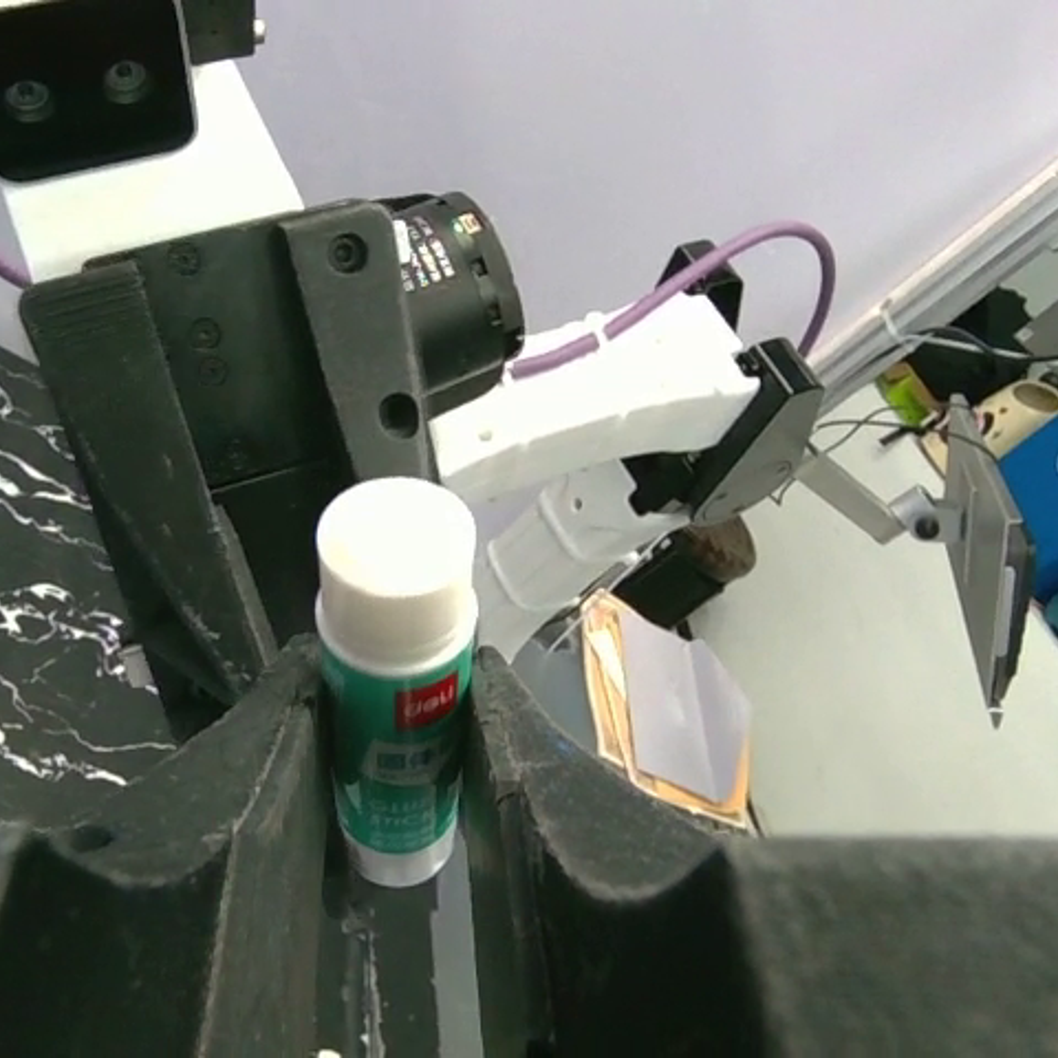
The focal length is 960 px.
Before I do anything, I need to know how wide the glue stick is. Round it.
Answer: roughly 0.02 m
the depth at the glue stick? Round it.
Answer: Approximately 0.10 m.
